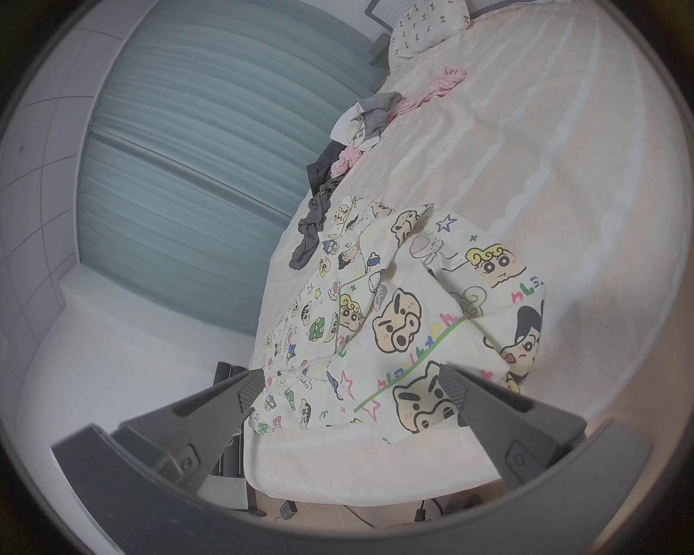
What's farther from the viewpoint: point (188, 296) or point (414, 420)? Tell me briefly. Between point (188, 296) and point (414, 420), the greater distance from the camera belongs to point (188, 296).
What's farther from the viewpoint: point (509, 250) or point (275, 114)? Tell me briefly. Between point (509, 250) and point (275, 114), the greater distance from the camera belongs to point (275, 114).
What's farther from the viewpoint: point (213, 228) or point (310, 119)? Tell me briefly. Between point (213, 228) and point (310, 119), the greater distance from the camera belongs to point (213, 228).
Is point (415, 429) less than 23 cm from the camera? yes
